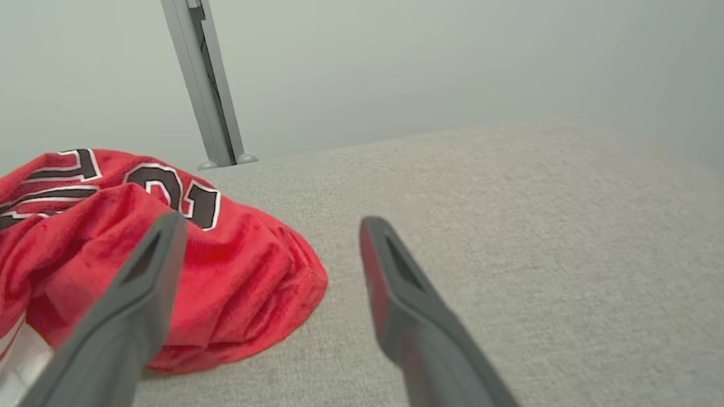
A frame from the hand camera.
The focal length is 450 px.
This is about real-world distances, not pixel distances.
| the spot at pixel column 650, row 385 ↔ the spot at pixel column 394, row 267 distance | 17.9 cm |
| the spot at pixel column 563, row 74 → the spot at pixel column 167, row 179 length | 66.2 cm |
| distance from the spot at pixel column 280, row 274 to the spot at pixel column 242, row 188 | 16.8 cm |
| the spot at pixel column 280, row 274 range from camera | 24.0 cm |
